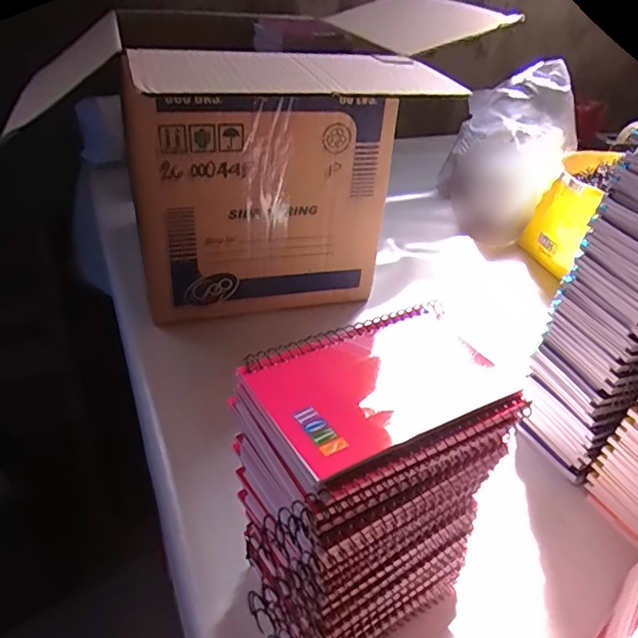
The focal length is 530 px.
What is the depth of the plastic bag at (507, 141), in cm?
98.2
